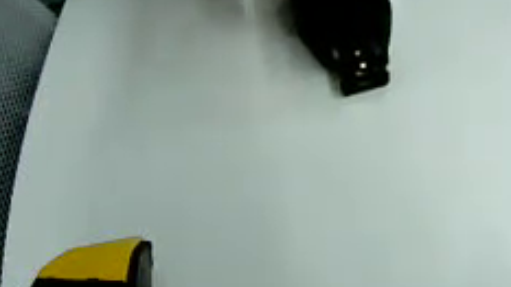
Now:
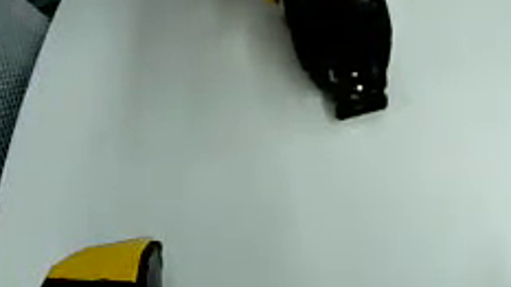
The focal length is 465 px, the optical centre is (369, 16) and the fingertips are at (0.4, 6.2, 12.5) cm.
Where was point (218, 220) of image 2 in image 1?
[216, 215]
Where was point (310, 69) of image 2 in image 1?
[313, 47]
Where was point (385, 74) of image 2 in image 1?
[387, 52]
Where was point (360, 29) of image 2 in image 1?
[362, 10]
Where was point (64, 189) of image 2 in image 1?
[78, 179]
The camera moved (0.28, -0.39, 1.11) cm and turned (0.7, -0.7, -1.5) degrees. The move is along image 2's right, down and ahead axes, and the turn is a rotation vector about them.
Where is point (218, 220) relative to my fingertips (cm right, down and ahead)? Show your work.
In image 1: (216, 215)
Lens distortion: too large to triangulate
Estimated depth ≈ 17.0 cm
Right of the camera ≈ -6.2 cm
Down from the camera ≈ 8.3 cm
From the fingertips = (right, down, depth) − fingertips = (-6.2, 8.3, 17.0) − (0.4, 6.2, 12.5) = (-6.6, 2.1, 4.5) cm
Is that point where the fingertips would close? no
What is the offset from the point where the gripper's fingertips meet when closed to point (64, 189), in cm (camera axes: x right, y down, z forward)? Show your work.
In image 1: (78, 179)
Lens distortion: too large to triangulate
Estimated depth ≈ 17.9 cm
Right of the camera ≈ -14.8 cm
Down from the camera ≈ 8.4 cm
From the fingertips = (right, down, depth) − fingertips = (-14.8, 8.4, 17.9) − (0.4, 6.2, 12.5) = (-15.2, 2.2, 5.4) cm
Is that point where the fingertips would close? no
